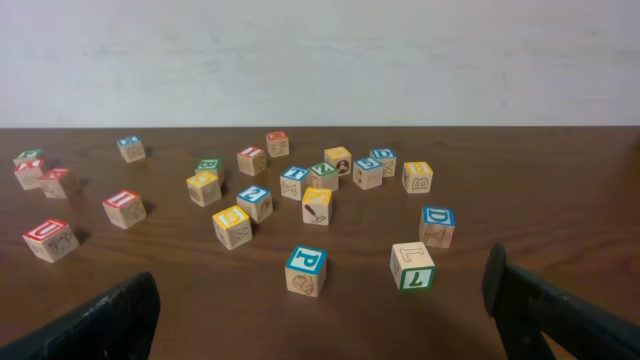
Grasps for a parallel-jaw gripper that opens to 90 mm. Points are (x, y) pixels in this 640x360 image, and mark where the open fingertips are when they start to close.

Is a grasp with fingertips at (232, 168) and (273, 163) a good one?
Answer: Yes

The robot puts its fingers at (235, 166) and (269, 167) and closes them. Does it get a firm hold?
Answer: Yes

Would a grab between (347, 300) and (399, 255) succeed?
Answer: No

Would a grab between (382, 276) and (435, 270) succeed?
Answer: Yes

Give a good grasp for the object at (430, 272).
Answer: [[384, 297], [431, 253]]

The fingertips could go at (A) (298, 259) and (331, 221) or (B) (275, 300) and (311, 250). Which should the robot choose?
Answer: B

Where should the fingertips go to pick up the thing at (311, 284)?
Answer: [[282, 270], [335, 285]]

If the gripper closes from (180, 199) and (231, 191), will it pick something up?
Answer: Yes

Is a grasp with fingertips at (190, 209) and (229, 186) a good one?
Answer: Yes

